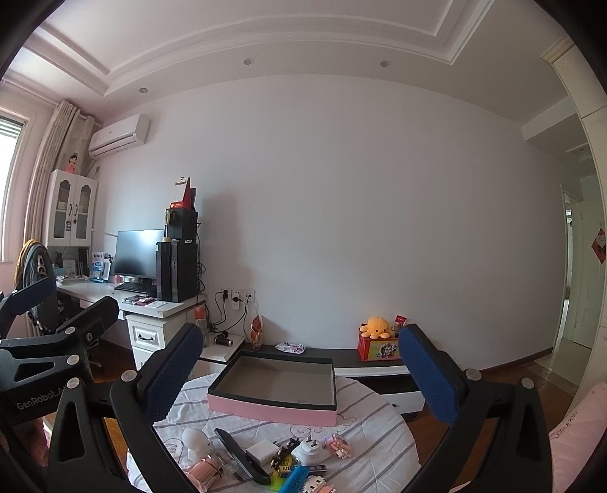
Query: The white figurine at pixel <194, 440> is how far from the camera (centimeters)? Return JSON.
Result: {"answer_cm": 29}
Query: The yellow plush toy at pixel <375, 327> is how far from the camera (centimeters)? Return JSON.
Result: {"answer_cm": 133}
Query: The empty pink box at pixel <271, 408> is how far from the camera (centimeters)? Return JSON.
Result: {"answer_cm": 40}
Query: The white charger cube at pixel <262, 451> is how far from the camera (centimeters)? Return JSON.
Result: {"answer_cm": 30}
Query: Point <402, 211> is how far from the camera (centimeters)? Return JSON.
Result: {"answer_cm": 151}
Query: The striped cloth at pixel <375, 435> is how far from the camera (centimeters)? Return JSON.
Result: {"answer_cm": 35}
